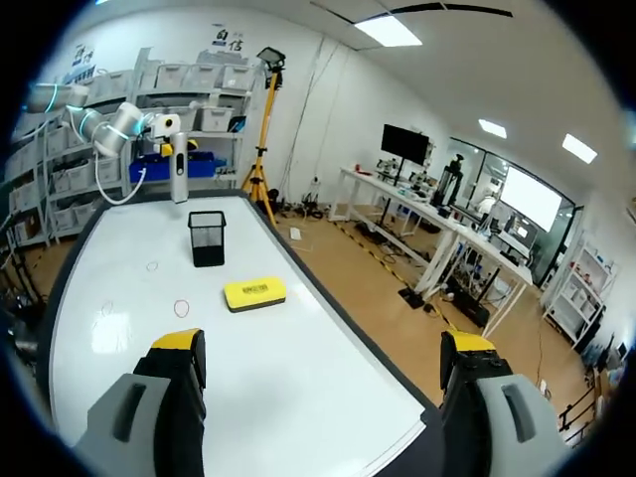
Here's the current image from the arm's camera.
Say whether the eraser @ (254, 293) is located less than 20 cm from the camera that shot this. Nope
the depth at the point at (224, 284)? Tell me briefly. Roughly 37.0 cm from the viewpoint.
Length of the straight line joining the pen cup @ (207, 238) and the eraser @ (254, 293)? Answer in a sentence. It's about 14.8 cm.
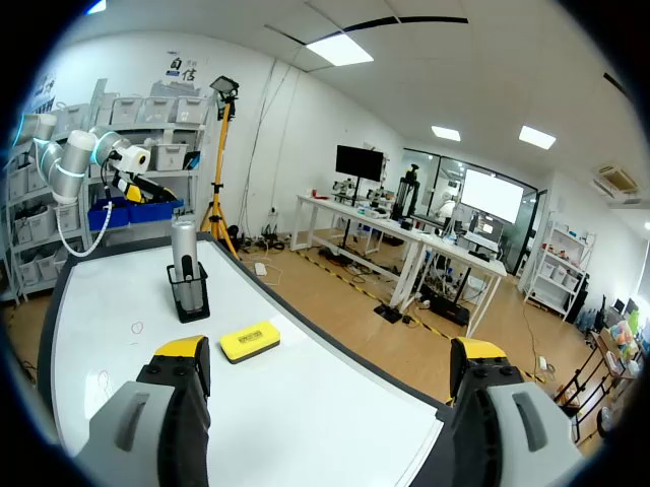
Say whether the eraser @ (251, 341) is located less than 74 cm from the camera that shot this. Yep
the depth at the probe @ (184, 256)? Tell me briefly. Roughly 31.9 cm from the viewpoint.
Length of the straight line joining the point at (360, 253) and the probe @ (184, 256)? Answer in a sentence. It's about 305.9 cm.
